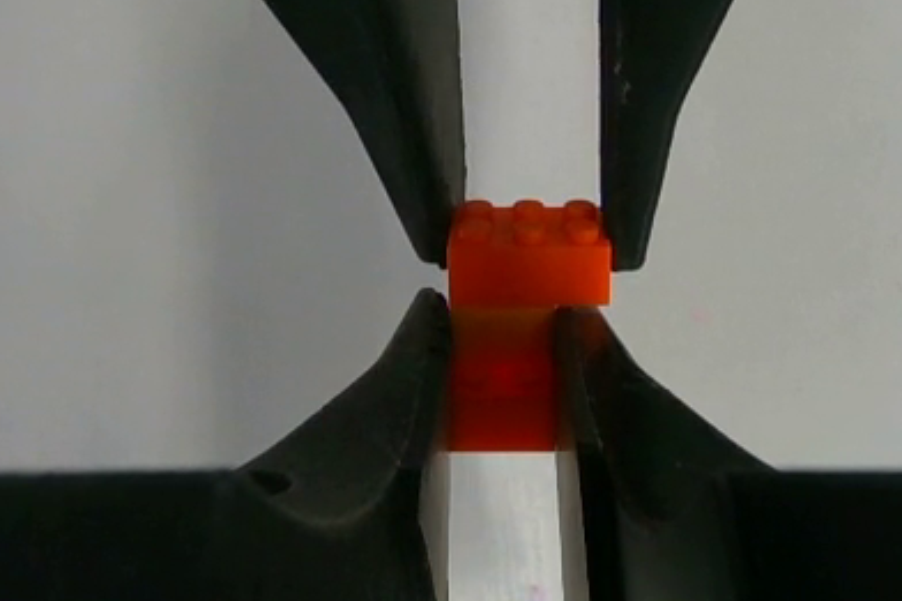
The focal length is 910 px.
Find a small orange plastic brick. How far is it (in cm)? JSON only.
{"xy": [530, 256], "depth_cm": 13.5}
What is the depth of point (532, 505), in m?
0.301
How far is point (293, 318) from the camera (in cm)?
30.5
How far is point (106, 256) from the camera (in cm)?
30.1
